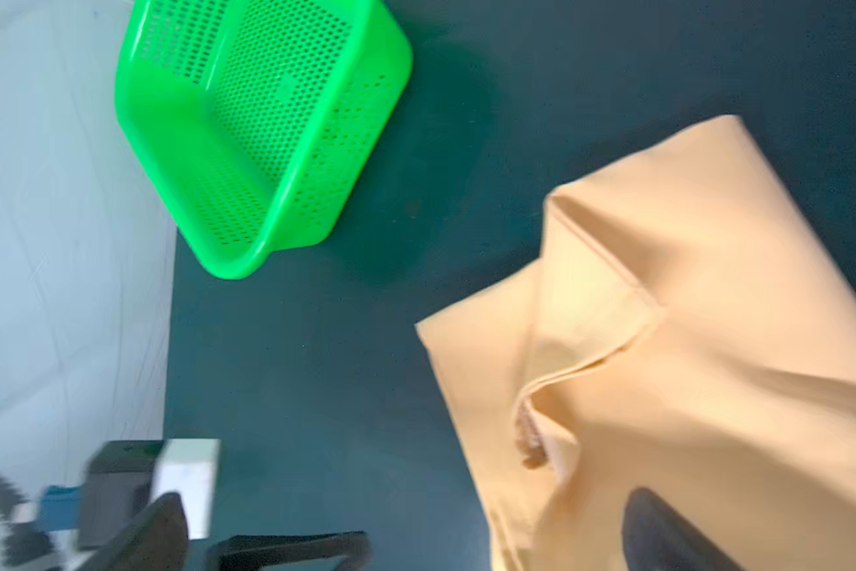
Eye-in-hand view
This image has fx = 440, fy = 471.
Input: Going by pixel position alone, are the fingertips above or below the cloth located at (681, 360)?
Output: below
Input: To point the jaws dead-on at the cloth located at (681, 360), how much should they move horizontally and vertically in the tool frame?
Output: 147 millimeters to the right, 57 millimeters down
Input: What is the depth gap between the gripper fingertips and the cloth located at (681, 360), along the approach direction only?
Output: ~120 millimeters
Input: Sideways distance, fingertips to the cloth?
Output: 147 millimeters to the right
